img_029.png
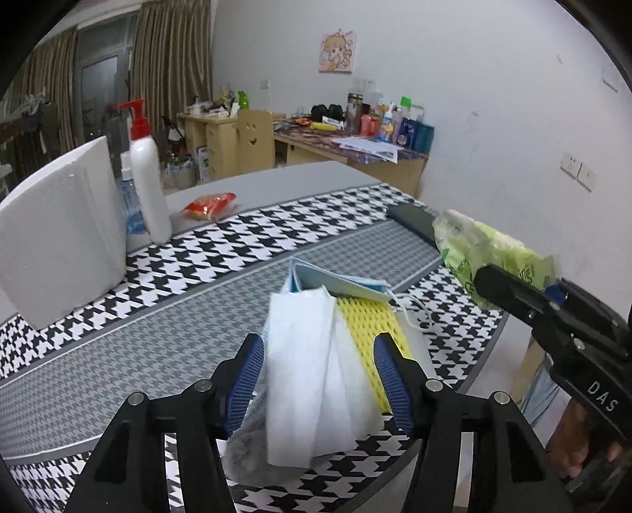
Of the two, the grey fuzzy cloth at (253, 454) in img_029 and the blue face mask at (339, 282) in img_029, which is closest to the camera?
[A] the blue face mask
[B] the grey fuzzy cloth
[B] the grey fuzzy cloth
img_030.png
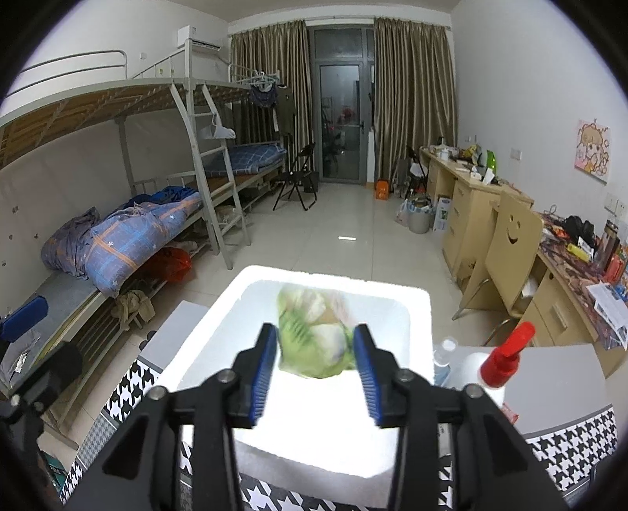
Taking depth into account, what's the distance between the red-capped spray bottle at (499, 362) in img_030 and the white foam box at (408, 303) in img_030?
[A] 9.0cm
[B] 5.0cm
[A] 9.0cm
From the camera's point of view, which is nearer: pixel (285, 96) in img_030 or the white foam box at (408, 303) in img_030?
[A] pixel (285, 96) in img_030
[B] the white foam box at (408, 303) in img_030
[B] the white foam box at (408, 303) in img_030
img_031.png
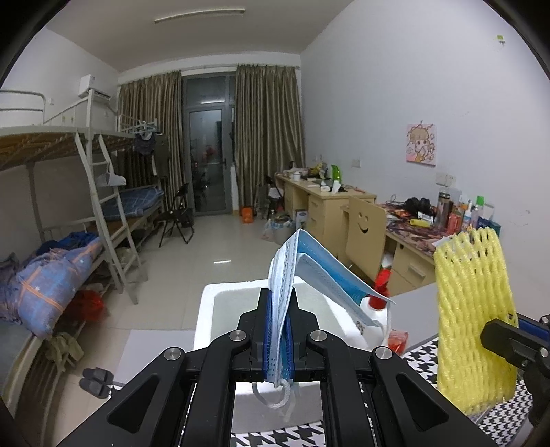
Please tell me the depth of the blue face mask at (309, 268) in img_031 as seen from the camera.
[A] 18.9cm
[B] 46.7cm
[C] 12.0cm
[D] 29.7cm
[C] 12.0cm
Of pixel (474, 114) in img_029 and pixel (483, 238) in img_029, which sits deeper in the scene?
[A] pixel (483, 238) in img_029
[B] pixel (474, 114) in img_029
[B] pixel (474, 114) in img_029
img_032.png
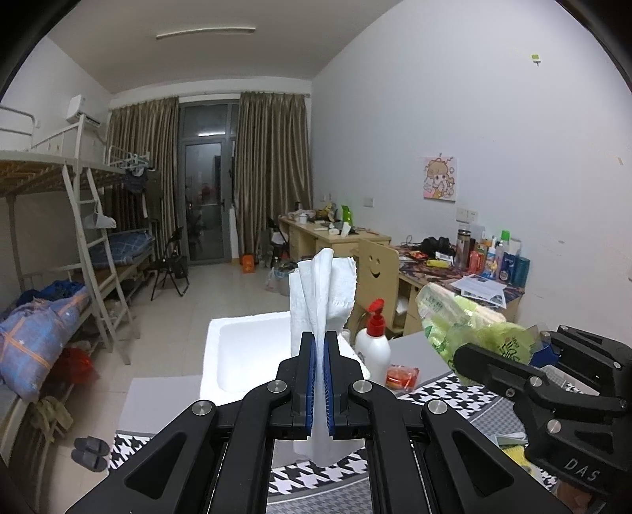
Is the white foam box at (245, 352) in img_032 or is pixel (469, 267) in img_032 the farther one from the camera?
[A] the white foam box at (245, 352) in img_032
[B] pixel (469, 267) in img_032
[B] pixel (469, 267) in img_032
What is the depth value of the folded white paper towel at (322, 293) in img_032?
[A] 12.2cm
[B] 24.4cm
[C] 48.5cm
[A] 12.2cm
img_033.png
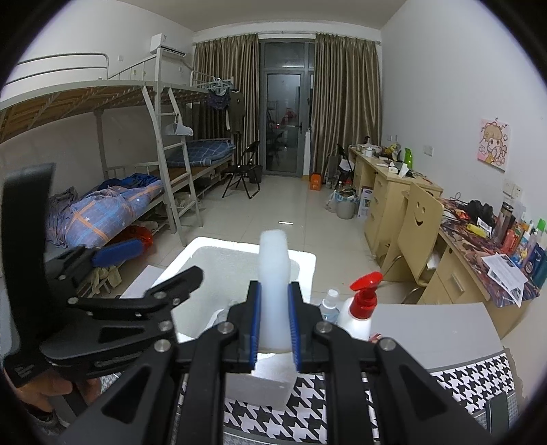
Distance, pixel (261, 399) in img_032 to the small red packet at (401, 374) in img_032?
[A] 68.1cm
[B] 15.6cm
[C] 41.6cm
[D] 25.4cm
[C] 41.6cm
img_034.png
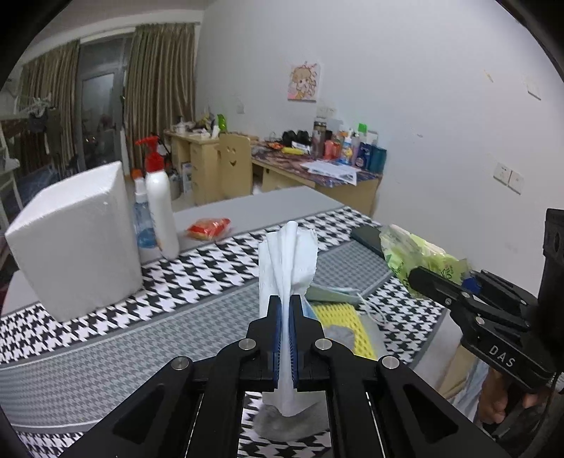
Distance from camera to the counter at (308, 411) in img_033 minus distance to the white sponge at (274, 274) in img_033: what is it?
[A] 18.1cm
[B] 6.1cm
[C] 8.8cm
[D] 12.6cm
[C] 8.8cm
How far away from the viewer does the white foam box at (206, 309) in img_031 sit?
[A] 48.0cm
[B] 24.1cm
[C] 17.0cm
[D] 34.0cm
[B] 24.1cm
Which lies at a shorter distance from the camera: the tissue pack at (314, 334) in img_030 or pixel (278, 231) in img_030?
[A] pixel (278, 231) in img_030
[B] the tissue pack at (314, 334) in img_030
[B] the tissue pack at (314, 334) in img_030
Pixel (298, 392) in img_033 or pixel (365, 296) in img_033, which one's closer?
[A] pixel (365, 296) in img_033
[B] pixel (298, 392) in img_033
[A] pixel (365, 296) in img_033
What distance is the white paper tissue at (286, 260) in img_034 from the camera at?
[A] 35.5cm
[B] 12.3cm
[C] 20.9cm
[B] 12.3cm
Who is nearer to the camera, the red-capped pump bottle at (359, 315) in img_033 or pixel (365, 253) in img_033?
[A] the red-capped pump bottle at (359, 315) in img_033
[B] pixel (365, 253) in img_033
[A] the red-capped pump bottle at (359, 315) in img_033
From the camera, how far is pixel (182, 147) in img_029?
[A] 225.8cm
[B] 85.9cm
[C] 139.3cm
[A] 225.8cm
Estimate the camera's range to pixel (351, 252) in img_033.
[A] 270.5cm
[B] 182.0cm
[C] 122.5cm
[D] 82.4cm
[B] 182.0cm
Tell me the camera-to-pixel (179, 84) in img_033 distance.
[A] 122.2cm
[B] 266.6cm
[B] 266.6cm
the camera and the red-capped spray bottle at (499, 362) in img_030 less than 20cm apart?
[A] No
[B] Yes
[B] Yes
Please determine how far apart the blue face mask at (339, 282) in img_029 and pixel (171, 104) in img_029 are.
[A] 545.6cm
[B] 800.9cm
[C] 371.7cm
[C] 371.7cm
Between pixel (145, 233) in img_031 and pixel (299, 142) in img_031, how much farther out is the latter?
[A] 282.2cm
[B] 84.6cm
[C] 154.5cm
[B] 84.6cm
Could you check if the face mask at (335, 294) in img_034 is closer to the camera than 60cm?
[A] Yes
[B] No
[A] Yes
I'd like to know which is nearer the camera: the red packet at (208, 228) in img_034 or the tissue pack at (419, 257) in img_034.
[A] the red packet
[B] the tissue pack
[B] the tissue pack
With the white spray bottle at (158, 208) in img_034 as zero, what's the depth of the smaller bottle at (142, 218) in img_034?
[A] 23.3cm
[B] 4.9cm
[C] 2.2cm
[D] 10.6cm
[B] 4.9cm
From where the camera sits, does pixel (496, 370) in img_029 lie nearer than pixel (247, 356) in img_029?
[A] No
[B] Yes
[A] No
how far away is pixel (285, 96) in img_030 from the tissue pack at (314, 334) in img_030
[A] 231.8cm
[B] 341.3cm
[B] 341.3cm
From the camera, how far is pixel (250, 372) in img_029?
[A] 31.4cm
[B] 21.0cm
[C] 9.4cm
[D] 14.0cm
[C] 9.4cm
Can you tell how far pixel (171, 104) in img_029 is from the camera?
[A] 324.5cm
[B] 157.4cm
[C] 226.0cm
[C] 226.0cm
